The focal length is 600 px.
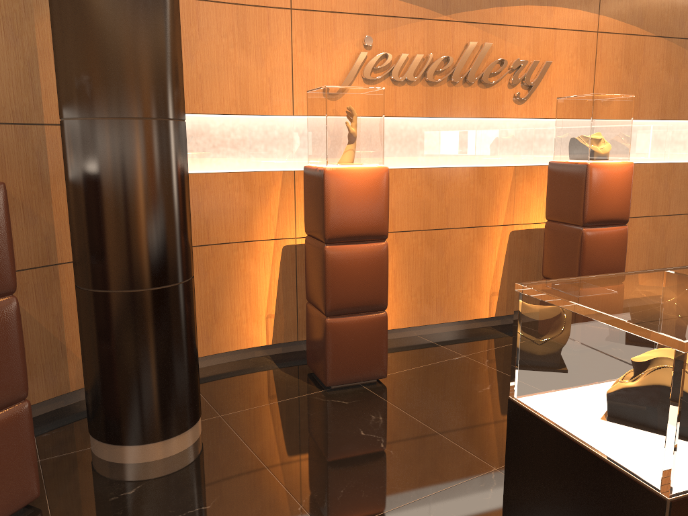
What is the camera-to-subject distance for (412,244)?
4958mm

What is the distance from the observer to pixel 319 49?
4.40m

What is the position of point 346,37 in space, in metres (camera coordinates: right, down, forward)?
(0.02, -1.65, 4.45)

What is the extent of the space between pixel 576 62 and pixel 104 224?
424 cm

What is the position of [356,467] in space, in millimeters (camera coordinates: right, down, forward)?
(64, 1086, 3082)

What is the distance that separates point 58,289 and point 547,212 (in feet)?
12.1

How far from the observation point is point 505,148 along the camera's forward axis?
16.8ft

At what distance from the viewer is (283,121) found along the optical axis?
4.40 metres

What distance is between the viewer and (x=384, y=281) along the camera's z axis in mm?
4014

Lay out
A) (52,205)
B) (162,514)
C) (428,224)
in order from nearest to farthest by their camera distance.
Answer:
(162,514) → (52,205) → (428,224)

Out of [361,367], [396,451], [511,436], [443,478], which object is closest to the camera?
[511,436]

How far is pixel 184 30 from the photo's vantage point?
156 inches

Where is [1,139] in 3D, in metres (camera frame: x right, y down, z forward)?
(-1.90, -0.66, 3.30)

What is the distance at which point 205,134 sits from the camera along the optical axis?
4.16 meters

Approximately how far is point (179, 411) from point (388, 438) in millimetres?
1166

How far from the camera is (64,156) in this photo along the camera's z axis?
2.94 meters

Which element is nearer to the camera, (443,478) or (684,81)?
(443,478)

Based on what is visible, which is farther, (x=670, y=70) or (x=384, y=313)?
(x=670, y=70)

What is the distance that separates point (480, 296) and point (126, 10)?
12.1 ft

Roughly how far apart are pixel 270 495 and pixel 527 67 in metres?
4.00

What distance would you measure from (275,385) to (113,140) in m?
2.05

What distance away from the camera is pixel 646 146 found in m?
5.66
